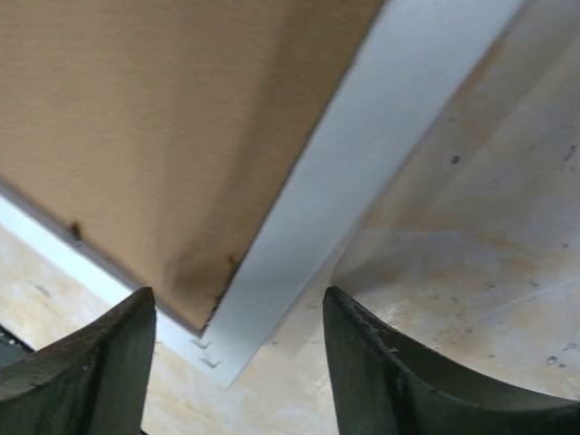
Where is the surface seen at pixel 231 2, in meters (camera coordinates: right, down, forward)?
(-0.013, -0.046, 0.097)

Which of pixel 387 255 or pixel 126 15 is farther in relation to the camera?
pixel 387 255

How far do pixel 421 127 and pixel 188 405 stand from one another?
20.0cm

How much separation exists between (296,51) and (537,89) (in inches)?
1.99

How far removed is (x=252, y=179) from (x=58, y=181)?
0.247ft

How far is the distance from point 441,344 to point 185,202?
90 millimetres

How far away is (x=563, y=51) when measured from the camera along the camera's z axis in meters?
0.094

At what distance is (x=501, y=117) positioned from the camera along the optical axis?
0.341ft

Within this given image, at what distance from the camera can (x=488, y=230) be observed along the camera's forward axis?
119mm

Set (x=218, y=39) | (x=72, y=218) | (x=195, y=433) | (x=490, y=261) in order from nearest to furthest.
(x=218, y=39)
(x=490, y=261)
(x=72, y=218)
(x=195, y=433)

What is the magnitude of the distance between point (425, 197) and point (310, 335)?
0.072 m

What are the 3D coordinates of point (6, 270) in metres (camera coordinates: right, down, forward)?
(-0.161, 0.030, 0.243)

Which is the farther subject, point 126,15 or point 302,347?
point 302,347

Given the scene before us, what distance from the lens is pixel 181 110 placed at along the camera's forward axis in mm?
115

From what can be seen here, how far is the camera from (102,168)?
136 millimetres

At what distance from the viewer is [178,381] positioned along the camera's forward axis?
0.226 meters

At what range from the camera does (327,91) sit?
0.098m

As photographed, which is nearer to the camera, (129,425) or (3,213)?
(129,425)

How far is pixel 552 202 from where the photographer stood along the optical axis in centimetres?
10.9

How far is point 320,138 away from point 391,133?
1.6 cm

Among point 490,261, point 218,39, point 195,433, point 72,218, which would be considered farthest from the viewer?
point 195,433

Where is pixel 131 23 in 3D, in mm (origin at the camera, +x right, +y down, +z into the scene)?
(-39, -47, 108)

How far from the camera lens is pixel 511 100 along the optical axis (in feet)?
0.333
